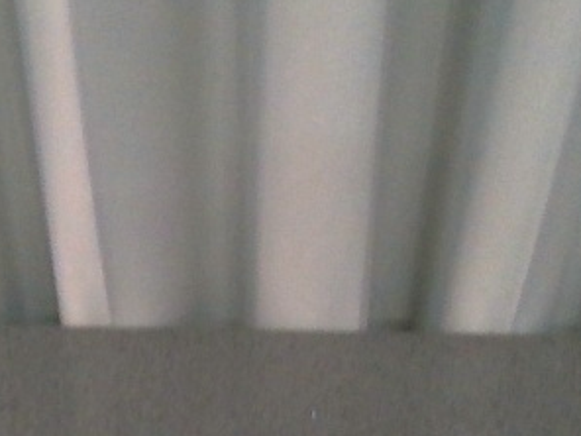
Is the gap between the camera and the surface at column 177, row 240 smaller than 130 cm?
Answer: yes
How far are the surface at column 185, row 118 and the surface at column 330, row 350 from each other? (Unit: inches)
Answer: 8.3 in
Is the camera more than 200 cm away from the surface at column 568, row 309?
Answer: no
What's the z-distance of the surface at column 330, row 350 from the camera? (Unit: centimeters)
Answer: 61.7 cm
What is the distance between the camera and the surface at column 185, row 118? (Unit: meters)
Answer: 0.577 m
